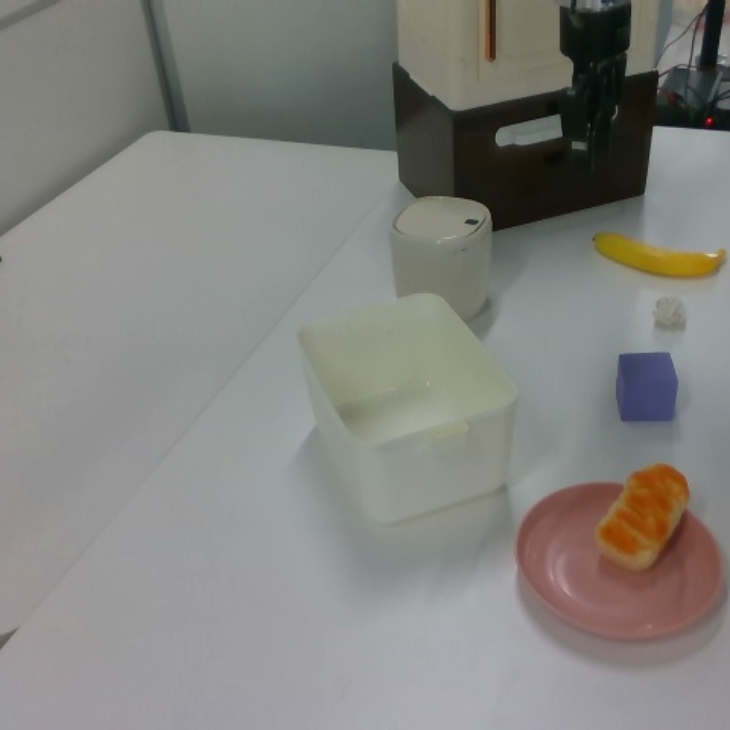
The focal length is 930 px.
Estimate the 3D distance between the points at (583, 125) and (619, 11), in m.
0.120
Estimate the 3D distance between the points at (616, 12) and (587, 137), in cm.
13.3
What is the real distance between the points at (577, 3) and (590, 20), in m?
0.023
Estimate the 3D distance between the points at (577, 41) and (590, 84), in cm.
4.8
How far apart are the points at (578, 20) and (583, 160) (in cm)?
15.4
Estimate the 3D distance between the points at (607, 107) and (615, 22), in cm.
12.4
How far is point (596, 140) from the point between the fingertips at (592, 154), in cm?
2.8
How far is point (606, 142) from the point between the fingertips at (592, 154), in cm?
2.8
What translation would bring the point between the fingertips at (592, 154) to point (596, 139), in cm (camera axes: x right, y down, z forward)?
0.9, -2.2, 1.5
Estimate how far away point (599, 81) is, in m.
1.012
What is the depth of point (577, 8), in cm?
96.9
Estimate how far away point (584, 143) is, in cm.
104.2
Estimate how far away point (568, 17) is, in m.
0.976
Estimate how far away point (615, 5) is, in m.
0.962
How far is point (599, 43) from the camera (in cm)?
97.4
